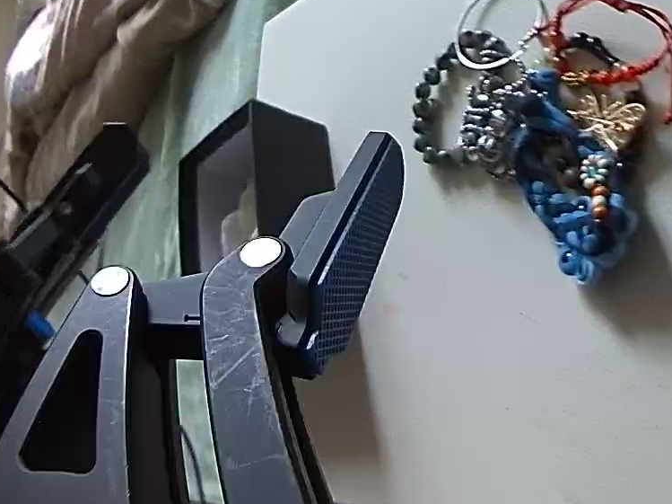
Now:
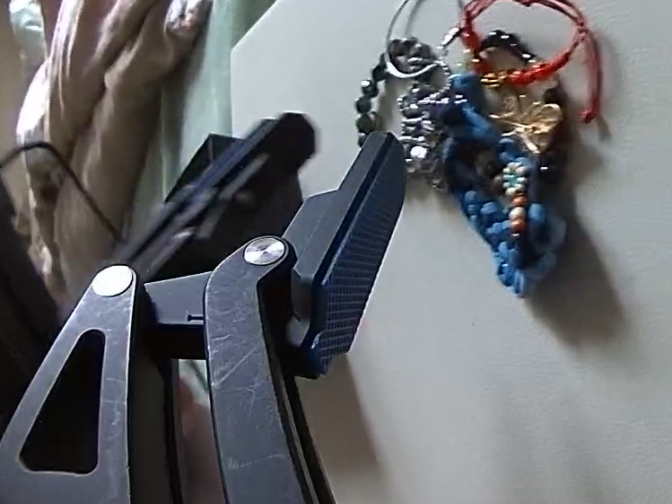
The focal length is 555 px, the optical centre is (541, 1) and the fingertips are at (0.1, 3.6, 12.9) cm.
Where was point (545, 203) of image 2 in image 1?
[623, 195]
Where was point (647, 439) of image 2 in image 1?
out of view
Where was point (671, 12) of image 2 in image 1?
out of view
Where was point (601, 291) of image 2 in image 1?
[664, 283]
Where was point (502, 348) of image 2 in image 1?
[546, 338]
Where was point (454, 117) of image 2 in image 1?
[532, 108]
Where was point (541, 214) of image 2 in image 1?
[620, 204]
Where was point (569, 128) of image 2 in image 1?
[646, 129]
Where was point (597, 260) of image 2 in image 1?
[663, 254]
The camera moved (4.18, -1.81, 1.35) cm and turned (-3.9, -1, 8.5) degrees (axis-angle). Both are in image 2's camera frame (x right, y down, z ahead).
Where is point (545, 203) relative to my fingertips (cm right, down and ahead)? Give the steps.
Match in image 1: (623, 195)
Lens distortion: small
Without the rotation = (623, 195) rotated by (3.9, 1, -8.5) degrees = (656, 140)
Parallax in x = 656 - 545 = 111 px
Pixels from centre = 656 - 541 = 115 px
Depth = (focal length * move right - pixels from centre * move ahead) / parallax = (555 * 4.18 - 115 * 1.35) / 111 = (2319.9 - 155.25) / 111 = 2164.65 / 111 = 19.5 cm
Right of the camera: about 0.1 cm
Down from the camera: about 7.4 cm
Offset = (right, down, depth) - fingertips = (0.1, 7.4, 19.5) - (0.1, 3.6, 12.9) = (0.0, 3.8, 6.6) cm
Is that point where the fingertips would close? no
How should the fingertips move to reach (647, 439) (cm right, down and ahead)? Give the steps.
Match in image 1: out of view, so can't triangulate
Depth by eye: about 14.7 cm
Right of the camera: about 3.7 cm
Down from the camera: about 15.4 cm
Offset = (right, down, depth) - fingertips = (3.7, 15.4, 14.7) - (0.1, 3.6, 12.9) = (3.6, 11.8, 1.8) cm
Is that point where the fingertips would close? no
